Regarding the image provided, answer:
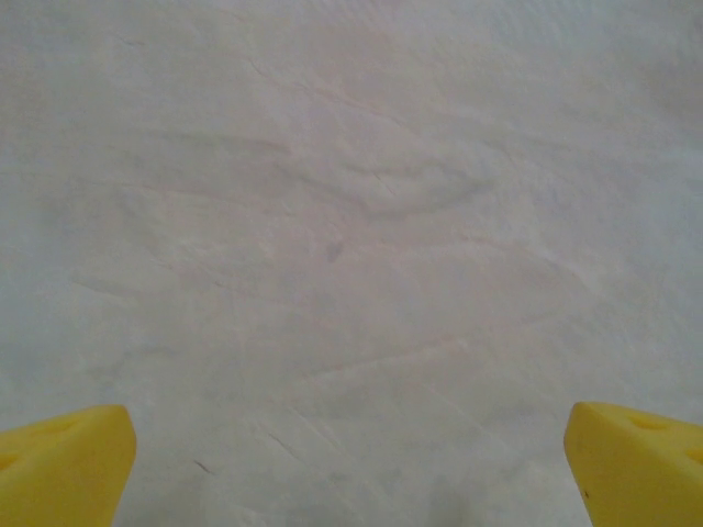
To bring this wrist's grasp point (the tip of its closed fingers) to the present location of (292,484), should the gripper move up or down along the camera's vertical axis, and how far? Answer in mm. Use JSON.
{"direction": "down", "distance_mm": 30}

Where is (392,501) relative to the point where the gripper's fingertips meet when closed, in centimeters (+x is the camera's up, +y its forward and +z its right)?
(-3.4, 3.3, 1.3)

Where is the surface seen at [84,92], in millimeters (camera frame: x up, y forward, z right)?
(86, 214, -131)

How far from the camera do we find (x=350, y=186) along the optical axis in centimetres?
19.4

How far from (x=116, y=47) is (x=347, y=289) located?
0.196 meters

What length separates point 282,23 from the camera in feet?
0.866

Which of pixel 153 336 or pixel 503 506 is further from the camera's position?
pixel 153 336

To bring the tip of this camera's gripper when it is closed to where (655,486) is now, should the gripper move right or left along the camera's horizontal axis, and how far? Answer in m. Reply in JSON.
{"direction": "right", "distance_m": 0.049}

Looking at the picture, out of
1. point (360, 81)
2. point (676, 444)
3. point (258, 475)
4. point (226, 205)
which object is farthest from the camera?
point (360, 81)

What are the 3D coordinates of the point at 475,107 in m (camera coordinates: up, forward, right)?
(0.086, 0.234, 0.071)

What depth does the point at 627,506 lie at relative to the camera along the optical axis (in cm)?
7.4

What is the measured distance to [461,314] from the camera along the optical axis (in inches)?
6.39

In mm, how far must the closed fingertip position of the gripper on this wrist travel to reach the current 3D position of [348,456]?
46

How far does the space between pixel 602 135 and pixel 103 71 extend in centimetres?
26.7

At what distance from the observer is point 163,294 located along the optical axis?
157 millimetres

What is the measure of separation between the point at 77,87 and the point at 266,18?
118 millimetres

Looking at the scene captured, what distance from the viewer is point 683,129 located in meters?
0.238

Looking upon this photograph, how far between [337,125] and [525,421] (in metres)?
0.156

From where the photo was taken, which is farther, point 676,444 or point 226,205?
point 226,205

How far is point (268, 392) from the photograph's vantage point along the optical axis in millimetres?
140

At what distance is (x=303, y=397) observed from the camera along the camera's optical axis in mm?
140

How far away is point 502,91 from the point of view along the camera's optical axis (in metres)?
0.244

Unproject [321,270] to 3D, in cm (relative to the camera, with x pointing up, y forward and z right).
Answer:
(-0.2, 16.8, -0.9)

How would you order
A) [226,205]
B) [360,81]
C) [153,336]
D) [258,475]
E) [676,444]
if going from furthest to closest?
1. [360,81]
2. [226,205]
3. [153,336]
4. [258,475]
5. [676,444]

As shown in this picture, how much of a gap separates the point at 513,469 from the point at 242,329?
0.099 m

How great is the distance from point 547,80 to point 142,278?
245 mm

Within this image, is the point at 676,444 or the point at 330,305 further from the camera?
the point at 330,305
